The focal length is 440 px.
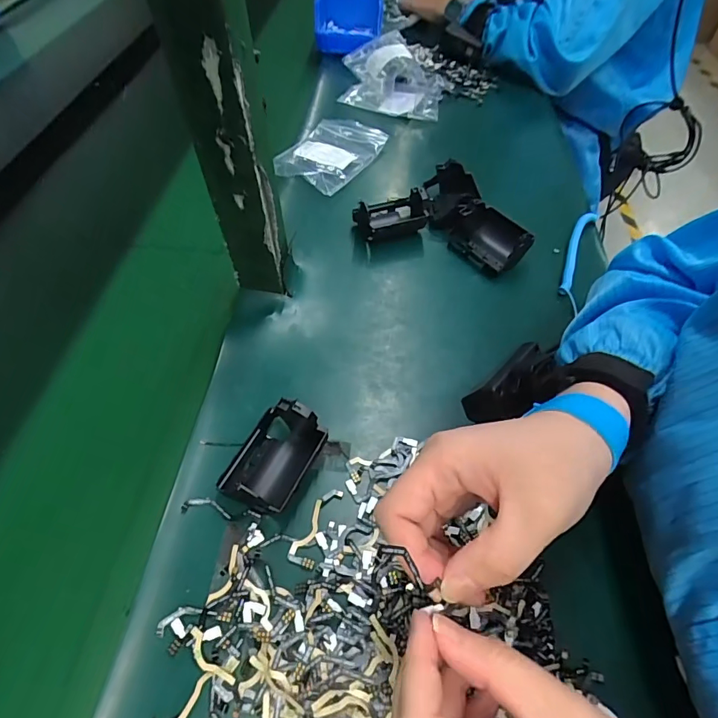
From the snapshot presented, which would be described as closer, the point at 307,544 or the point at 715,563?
the point at 715,563

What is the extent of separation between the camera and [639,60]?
29.58 inches

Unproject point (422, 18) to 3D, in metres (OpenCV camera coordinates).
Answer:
(0.119, -0.641, 0.837)

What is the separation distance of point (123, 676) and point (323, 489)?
0.15m

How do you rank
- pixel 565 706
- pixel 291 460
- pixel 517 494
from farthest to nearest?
pixel 291 460, pixel 517 494, pixel 565 706

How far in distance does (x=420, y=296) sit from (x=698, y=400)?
249 mm

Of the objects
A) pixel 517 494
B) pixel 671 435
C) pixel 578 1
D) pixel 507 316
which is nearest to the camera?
pixel 517 494

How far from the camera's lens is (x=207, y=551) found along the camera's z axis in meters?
0.28

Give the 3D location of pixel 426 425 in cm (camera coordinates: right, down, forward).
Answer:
(5.2, 5.2, 34.4)

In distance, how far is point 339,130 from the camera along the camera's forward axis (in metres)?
0.60

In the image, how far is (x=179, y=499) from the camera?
0.30 metres

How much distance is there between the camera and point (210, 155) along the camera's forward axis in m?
0.30

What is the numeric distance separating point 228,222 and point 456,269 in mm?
227

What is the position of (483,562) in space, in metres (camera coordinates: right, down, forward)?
(0.052, 0.084, 0.184)

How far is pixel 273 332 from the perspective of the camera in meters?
0.39

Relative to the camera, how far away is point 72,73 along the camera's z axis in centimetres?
104.1

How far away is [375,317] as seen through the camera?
0.41m

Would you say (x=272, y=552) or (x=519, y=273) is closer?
(x=272, y=552)

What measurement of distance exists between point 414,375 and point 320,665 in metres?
0.21

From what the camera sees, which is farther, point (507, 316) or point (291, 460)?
point (507, 316)

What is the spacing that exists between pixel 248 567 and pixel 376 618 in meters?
0.08

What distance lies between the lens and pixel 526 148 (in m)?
0.76

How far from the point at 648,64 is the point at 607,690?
934 millimetres
